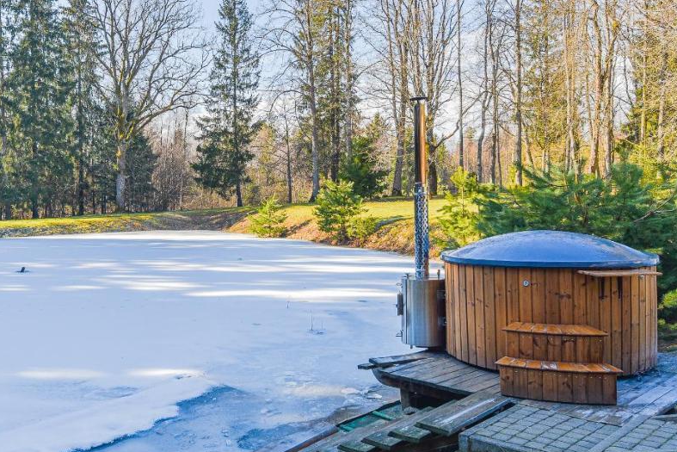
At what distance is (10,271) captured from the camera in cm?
1115

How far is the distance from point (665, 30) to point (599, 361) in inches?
462

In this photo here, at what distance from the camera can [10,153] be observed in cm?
2408

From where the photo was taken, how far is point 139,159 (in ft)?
96.4

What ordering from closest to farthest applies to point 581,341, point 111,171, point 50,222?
point 581,341 → point 50,222 → point 111,171

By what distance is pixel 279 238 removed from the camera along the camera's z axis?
20.5 meters

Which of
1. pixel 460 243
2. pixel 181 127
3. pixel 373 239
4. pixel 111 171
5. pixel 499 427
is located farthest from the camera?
pixel 181 127

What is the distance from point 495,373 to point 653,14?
11.7 meters

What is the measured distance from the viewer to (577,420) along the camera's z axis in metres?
3.63

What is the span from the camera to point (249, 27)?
31.7 metres

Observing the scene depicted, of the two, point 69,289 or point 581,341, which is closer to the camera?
point 581,341

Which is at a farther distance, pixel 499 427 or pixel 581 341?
pixel 581 341

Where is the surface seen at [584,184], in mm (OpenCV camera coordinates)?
(2374, -424, 6182)

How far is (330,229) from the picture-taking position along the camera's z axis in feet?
60.1

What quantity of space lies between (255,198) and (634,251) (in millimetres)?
29644

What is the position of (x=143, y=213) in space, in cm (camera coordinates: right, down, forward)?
(-883, -59, 2649)

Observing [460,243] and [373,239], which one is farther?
[373,239]

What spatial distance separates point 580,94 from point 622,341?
727 inches

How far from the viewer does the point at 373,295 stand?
925cm

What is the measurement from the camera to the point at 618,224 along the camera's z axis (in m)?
6.22

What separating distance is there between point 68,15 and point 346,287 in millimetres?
23784

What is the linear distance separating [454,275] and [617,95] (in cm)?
2029

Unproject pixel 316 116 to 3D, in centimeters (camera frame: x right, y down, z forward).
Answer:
(-100, -476, 2587)
